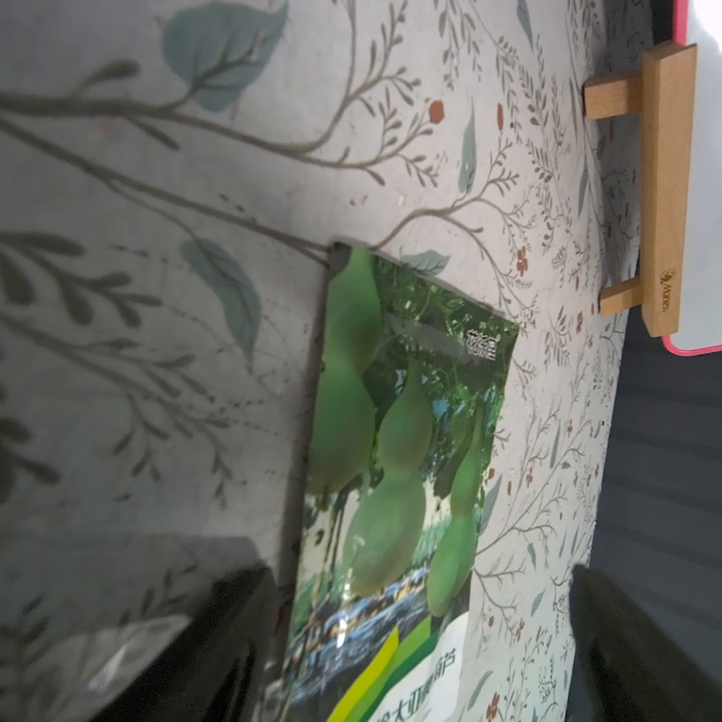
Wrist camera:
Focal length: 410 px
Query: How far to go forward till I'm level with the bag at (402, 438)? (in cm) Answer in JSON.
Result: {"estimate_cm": 4.6}
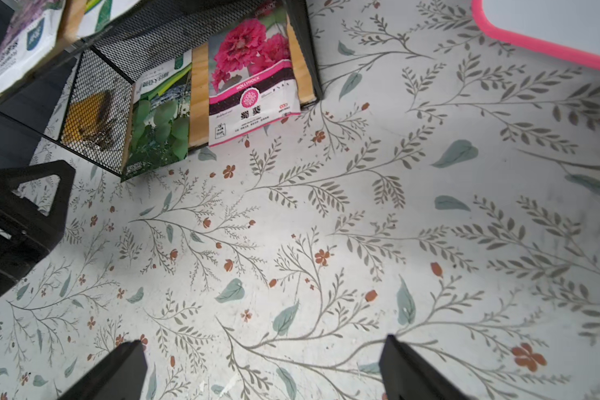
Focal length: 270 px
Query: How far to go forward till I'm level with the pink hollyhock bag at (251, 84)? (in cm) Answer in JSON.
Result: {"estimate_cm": 28.9}
